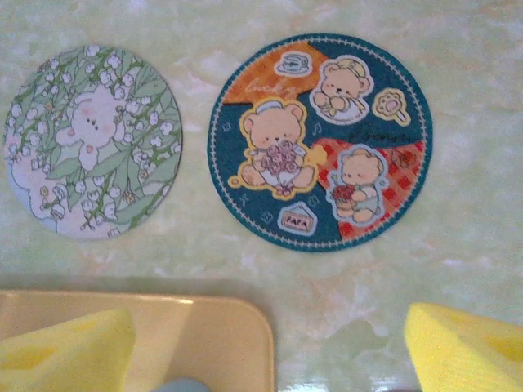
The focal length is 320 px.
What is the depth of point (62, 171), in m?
0.295
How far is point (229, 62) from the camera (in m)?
0.276
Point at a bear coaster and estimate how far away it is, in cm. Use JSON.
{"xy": [320, 140], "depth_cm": 26.2}
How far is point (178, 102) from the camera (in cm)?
28.3
